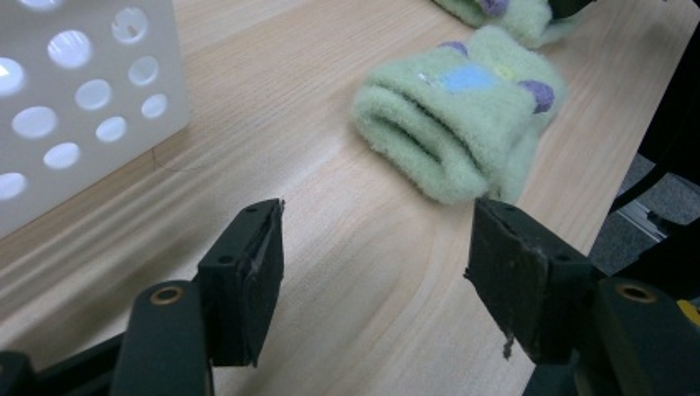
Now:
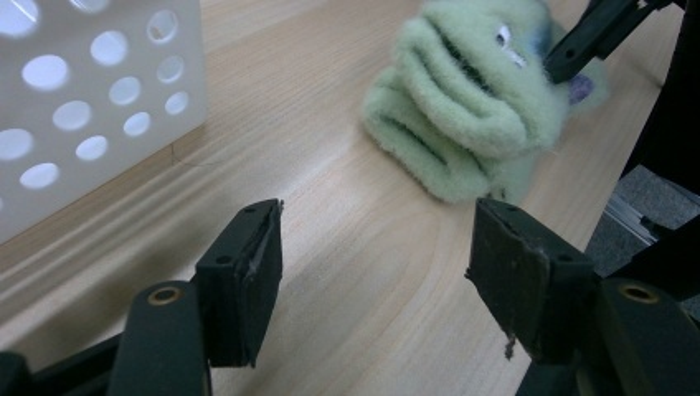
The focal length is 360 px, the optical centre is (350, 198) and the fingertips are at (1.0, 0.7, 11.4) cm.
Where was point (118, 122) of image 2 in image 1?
[89, 128]
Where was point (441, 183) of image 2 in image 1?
[436, 184]
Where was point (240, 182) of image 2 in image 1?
[224, 187]
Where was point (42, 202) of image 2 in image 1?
[10, 213]
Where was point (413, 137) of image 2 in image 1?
[406, 136]
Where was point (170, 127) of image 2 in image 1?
[150, 132]
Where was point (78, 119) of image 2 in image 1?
[42, 126]
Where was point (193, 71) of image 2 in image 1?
[170, 72]
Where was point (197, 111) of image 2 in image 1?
[178, 114]
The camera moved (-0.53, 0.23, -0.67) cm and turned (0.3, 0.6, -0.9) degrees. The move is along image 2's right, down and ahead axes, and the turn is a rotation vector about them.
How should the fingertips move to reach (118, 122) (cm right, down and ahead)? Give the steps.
Match in image 1: (89, 128)
Lens distortion: small
Corrected for the turn = (89, 128) rotated by (-0.3, -0.6, 0.9) degrees = (85, 125)
Shift in x = 85 - 118 = -33 px
Pixels from centre = 85 - 350 = -265 px
Depth = (focal length × move right - pixels from centre × move ahead) / shift = (360 × (-0.53) - (-265) × (-0.67)) / (-33) = (-190.8 - 177.55) / (-33) = -368.35 / (-33) = 11.2 cm
Right of the camera = (x - centre x) × depth / focal length = (118 - 350) × 11.2 / 360 = -7.2 cm
Down from the camera = (y - centre y) × depth / focal length = (122 - 198) × 11.2 / 360 = -2.4 cm
Offset = (right, down, depth) - fingertips = (-7.2, -2.4, 11.2) - (1.0, 0.7, 11.4) = (-8.2, -3.1, -0.2) cm
If I closed now, would that point be between the fingertips? no
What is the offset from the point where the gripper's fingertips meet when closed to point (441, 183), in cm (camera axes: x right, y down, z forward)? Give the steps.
Match in image 1: (436, 184)
Lens distortion: small
Corrected for the turn = (436, 184) rotated by (-0.3, -0.6, 0.9) degrees = (432, 187)
Shift in x = 432 - 441 = -9 px, too small to triangulate
Depth by eye ≈ 15.3 cm
Right of the camera = (x - centre x) × depth / focal length = (441 - 350) × 15.3 / 360 = 3.9 cm
Down from the camera = (y - centre y) × depth / focal length = (183 - 198) × 15.3 / 360 = -0.6 cm
Offset = (right, down, depth) - fingertips = (3.9, -0.6, 15.3) - (1.0, 0.7, 11.4) = (2.9, -1.3, 3.9) cm
If I closed now, would that point be between the fingertips? no
